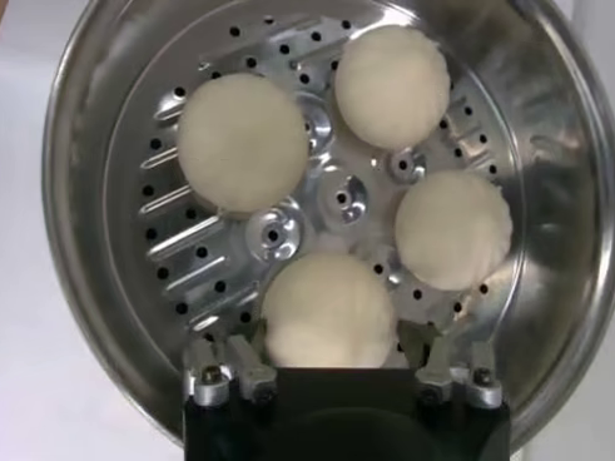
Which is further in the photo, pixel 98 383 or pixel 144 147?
pixel 98 383

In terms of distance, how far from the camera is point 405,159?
0.27 metres

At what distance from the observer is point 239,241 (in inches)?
9.70

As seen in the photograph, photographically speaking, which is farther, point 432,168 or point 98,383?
point 98,383

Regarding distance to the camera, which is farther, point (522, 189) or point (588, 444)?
point (588, 444)

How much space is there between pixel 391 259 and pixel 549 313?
3.70 inches

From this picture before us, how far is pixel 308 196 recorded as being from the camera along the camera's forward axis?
0.836 feet

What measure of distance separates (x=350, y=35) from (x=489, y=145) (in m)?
0.12

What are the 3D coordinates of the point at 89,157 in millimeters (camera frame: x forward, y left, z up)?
(202, 107, 36)

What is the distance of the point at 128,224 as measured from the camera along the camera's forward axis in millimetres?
228

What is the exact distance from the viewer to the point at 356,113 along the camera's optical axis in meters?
0.24

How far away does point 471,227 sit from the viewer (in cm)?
22.4

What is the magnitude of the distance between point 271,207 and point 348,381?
113 mm

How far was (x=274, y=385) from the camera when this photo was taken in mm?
148

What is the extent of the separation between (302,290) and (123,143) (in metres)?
0.13

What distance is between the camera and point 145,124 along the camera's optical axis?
0.24m

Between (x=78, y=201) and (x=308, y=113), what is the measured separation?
0.14 meters

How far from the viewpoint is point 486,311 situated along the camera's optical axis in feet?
0.87

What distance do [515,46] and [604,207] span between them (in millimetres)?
109

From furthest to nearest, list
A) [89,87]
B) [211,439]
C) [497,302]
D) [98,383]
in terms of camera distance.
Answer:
[98,383] → [497,302] → [89,87] → [211,439]

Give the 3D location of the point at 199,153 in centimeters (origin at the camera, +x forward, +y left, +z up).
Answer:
(21.2, 5.5, 4.0)

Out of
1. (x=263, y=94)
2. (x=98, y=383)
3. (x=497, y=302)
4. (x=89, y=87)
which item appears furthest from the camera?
(x=98, y=383)

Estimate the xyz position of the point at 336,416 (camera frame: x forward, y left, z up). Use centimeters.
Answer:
(13.2, -0.9, -6.0)
